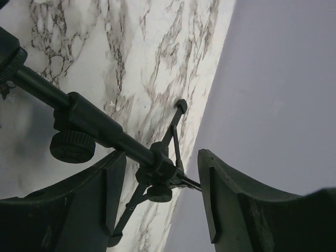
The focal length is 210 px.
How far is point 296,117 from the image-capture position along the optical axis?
329 millimetres

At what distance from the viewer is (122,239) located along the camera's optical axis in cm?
26.6

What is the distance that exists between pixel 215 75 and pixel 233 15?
106 mm

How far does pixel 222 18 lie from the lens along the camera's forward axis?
32.5 cm

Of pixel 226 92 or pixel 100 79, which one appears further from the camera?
pixel 226 92

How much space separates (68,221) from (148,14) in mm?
173

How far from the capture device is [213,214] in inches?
4.05

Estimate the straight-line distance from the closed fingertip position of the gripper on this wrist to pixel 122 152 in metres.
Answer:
0.03

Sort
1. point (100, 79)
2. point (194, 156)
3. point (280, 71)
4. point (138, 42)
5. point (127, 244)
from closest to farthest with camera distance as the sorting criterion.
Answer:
point (100, 79)
point (138, 42)
point (127, 244)
point (280, 71)
point (194, 156)

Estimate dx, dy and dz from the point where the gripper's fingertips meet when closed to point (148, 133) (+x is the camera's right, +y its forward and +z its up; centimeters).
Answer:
(-1.8, 9.1, 1.3)

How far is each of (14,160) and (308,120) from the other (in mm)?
372

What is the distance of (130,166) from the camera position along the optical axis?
23.1 cm

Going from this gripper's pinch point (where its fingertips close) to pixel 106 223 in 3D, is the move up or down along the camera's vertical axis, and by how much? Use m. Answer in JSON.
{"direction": "down", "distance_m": 0.029}

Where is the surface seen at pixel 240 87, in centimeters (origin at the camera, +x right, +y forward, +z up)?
(12.7, 36.7, 7.0)

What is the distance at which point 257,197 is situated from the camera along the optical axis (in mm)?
61

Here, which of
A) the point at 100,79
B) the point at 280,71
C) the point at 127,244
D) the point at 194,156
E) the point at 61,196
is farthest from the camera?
the point at 194,156

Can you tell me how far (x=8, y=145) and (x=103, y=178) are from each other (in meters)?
0.06

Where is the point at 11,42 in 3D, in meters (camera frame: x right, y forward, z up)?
(-0.066, 0.085, 0.035)

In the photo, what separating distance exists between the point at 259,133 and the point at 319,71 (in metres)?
0.13

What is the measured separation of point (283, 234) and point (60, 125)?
0.11m

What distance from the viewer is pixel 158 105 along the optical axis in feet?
0.79

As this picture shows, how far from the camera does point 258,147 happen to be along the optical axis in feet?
1.18

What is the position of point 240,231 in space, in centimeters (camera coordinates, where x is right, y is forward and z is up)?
(2.2, 6.4, -3.3)

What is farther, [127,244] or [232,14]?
[232,14]

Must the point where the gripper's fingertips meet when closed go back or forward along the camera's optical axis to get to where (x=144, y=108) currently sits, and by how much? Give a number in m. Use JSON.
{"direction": "forward", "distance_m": 0.070}

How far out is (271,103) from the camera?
0.34 metres

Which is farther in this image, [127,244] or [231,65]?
[231,65]
